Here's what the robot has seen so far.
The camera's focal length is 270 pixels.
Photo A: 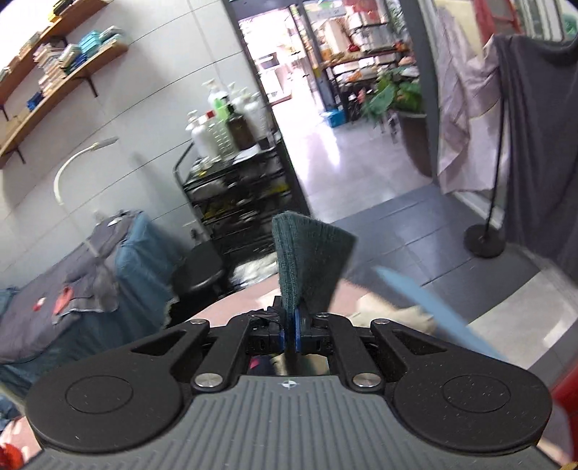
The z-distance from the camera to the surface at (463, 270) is 44.3 inches.
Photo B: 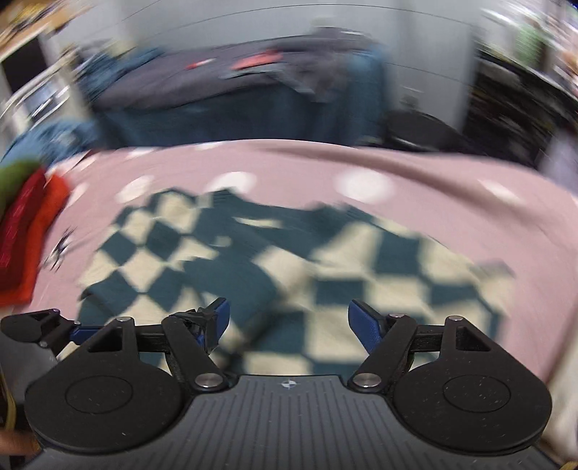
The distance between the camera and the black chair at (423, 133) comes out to 33.5 inches.
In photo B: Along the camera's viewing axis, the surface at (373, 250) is 10.2 inches out.
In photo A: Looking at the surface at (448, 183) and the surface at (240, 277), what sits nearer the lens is the surface at (240, 277).
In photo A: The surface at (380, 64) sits 122.8 inches from the camera.
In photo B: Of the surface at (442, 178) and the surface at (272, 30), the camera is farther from the surface at (272, 30).
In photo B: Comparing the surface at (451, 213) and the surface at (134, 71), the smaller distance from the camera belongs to the surface at (451, 213).
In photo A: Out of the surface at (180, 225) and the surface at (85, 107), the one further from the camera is the surface at (180, 225).
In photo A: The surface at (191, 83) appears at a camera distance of 37.6 inches.
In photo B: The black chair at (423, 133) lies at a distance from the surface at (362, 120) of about 10.2 inches.
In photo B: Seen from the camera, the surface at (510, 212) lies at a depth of 9.4 inches.
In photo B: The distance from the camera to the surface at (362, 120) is 31.3 inches.
